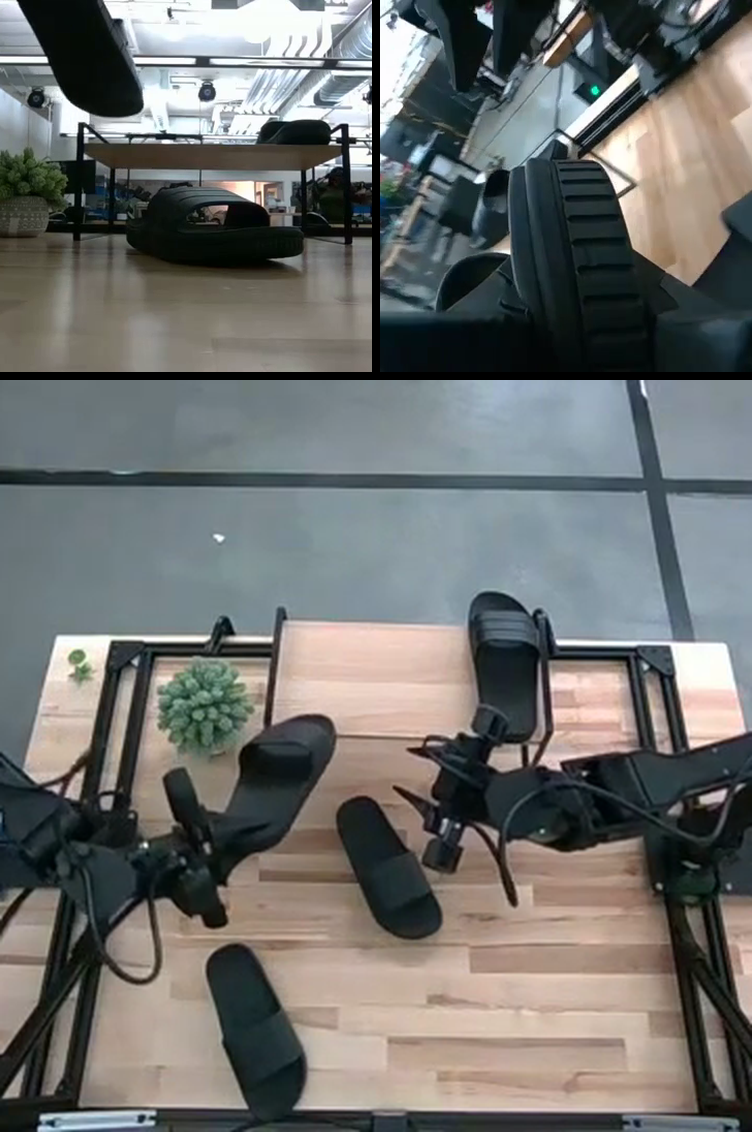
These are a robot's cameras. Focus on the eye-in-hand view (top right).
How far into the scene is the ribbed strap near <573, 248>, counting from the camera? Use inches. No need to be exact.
3 inches
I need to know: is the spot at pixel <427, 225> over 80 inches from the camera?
yes
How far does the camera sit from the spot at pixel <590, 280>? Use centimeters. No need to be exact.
7 centimeters
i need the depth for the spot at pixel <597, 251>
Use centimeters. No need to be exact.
7 centimeters
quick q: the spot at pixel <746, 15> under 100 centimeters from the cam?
yes
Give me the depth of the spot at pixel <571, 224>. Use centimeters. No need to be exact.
8 centimeters
